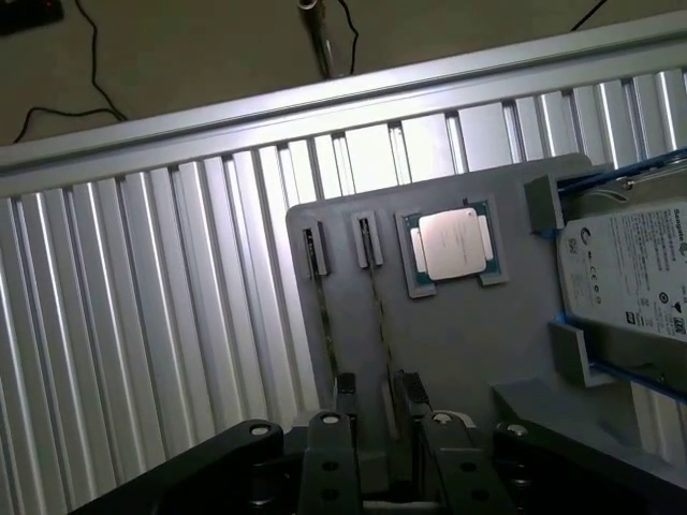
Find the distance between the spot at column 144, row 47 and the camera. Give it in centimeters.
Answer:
115.6cm
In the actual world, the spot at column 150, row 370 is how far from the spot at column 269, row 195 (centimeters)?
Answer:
15.2cm
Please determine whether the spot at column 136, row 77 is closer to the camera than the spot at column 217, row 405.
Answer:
No
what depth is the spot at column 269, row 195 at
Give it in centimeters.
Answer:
29.7cm
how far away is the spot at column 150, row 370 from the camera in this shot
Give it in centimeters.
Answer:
30.1cm
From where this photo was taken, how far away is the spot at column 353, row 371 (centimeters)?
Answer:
28.7cm
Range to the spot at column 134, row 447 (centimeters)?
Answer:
30.2cm
